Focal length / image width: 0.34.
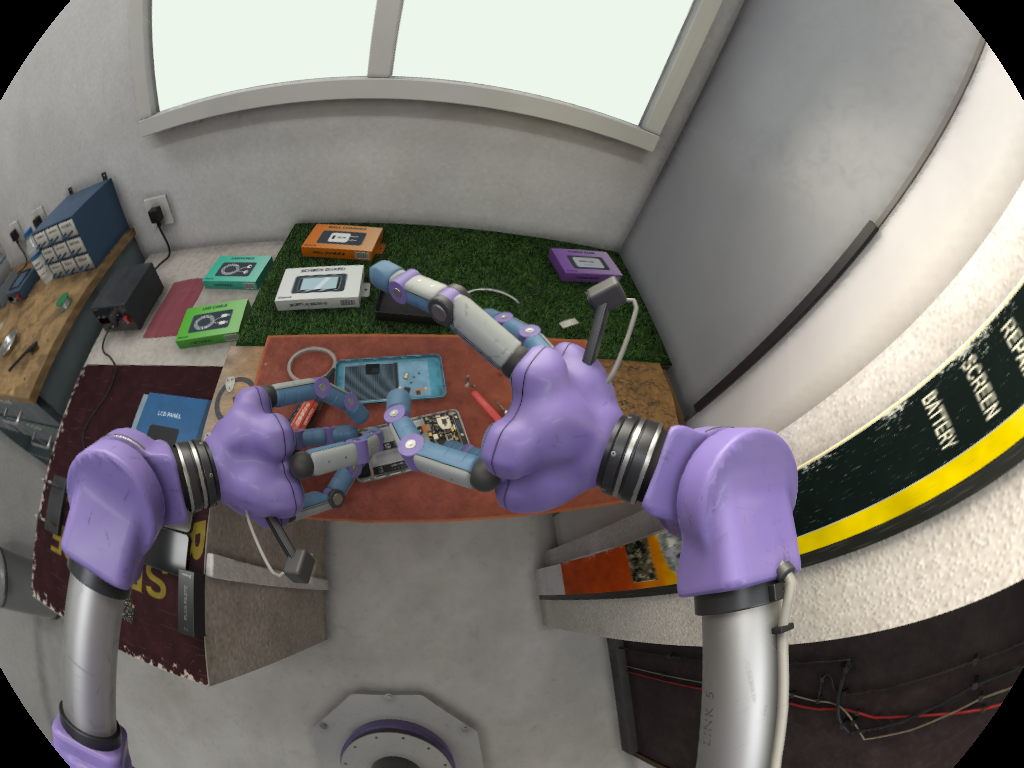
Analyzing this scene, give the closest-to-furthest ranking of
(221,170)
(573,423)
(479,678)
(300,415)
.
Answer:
(573,423), (300,415), (221,170), (479,678)

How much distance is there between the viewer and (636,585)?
21.04 inches

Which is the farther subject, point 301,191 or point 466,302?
point 301,191

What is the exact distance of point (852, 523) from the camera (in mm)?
202

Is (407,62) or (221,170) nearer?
(407,62)

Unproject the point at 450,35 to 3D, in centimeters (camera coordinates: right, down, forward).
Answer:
(-10.2, -58.1, 37.6)

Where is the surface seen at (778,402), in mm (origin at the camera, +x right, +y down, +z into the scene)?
(374, 26, 397)

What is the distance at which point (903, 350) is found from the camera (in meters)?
0.186

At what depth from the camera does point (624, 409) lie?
0.556 metres

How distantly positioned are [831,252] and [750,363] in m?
0.208

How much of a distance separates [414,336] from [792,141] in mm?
678

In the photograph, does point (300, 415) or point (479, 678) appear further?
point (479, 678)

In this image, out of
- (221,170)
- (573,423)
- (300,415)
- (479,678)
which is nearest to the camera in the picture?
(573,423)

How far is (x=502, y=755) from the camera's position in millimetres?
665

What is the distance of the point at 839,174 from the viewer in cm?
26.1

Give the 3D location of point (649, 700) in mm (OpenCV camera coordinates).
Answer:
(424, 977, 717)

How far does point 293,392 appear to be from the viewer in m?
0.294

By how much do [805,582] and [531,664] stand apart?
966 millimetres

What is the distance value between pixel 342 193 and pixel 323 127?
158 millimetres

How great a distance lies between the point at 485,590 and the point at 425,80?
129.9 cm

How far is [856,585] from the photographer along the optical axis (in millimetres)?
180

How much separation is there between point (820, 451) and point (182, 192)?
122.7 cm

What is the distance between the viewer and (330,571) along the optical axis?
0.899 m
